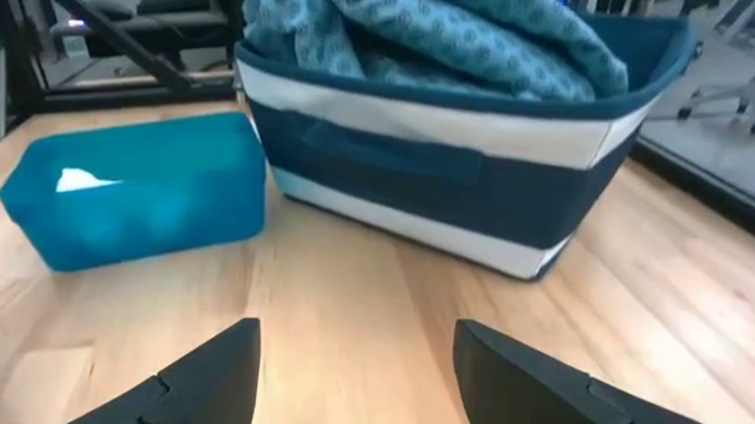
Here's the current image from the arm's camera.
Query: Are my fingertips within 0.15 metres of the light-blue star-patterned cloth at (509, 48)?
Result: No
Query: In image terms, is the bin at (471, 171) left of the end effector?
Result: No
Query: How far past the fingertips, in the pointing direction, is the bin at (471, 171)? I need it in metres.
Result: Approx. 0.177 metres
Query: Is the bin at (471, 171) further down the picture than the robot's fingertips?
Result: No
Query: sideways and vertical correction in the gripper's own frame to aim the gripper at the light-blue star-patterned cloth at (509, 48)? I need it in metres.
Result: 0.113 metres to the right; 0.079 metres up
